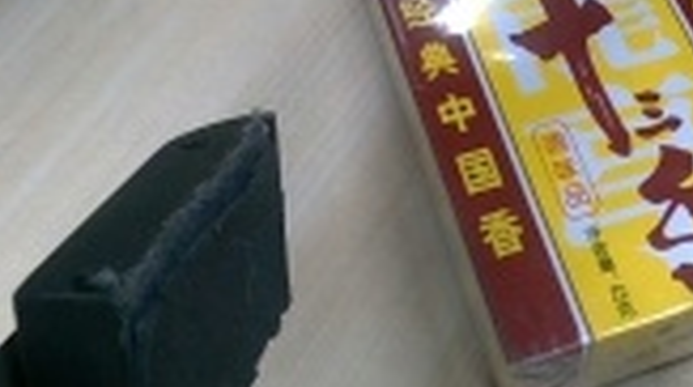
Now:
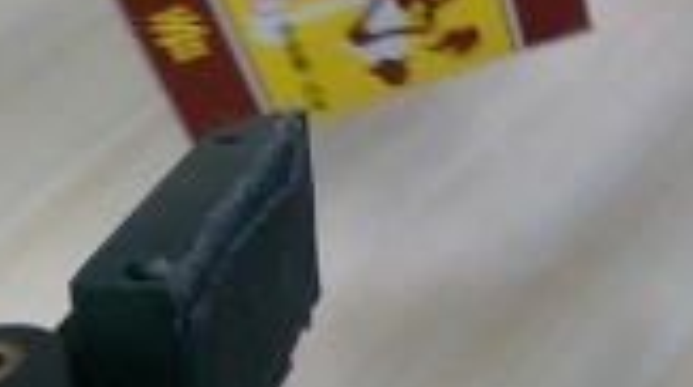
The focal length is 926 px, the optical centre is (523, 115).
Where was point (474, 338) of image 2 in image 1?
[323, 214]
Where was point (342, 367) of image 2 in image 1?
hidden
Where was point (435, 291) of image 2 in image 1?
hidden
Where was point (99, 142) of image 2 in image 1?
out of view
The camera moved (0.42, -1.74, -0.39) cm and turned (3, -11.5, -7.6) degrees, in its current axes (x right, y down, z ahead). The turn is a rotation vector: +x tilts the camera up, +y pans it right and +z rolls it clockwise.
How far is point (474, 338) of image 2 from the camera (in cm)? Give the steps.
Same point in image 1: (323, 214)
Lens distortion: small
With the camera's turn undone = (323, 214) rotated by (-3, 11.5, 7.6) degrees = (497, 246)
Shift in y = 246 - 338 = -92 px
Pixels from centre = 246 - 115 = 131 px
Depth = (focal length × move down - pixels from centre × move ahead) / shift = (926 × (-1.74) - 131 × (-0.39)) / (-92) = (-1611.24 - (-51.09)) / (-92) = -1560.15 / (-92) = 17.0 cm
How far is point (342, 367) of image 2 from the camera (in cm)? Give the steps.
Same point in image 1: hidden, so can't triangulate
Estimated depth ≈ 16.7 cm
